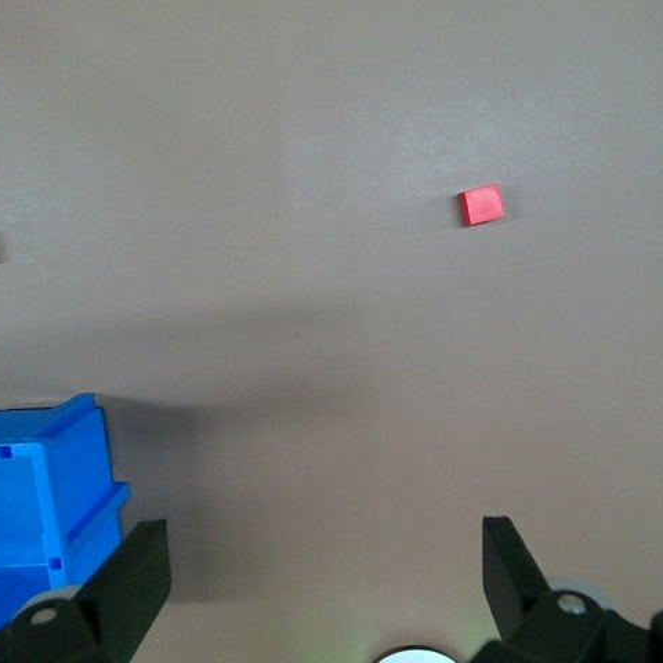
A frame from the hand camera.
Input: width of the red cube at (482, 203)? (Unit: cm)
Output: About 4.1cm.
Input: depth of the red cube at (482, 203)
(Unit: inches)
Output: The red cube at (482, 203) sits about 21.8in away.
